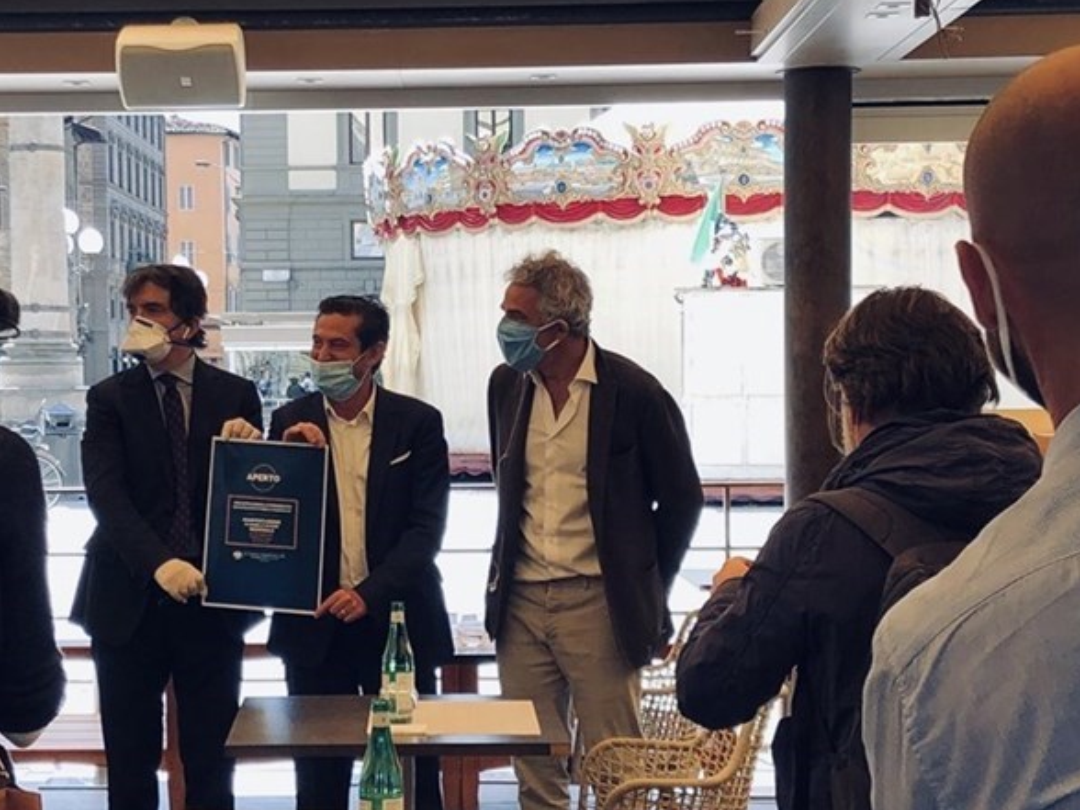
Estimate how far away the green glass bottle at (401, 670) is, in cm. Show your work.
Endpoints: (392, 603), (403, 723)
Physical size ≈ 25.3 cm
Size in pixels = √((403 − 392)² + (723 − 603)²) = 121 px
Focal length ≈ 1740 px
Distance = focal length × physical size / size in pixels = 1740 × 25.3 / 121 = 363.8 cm
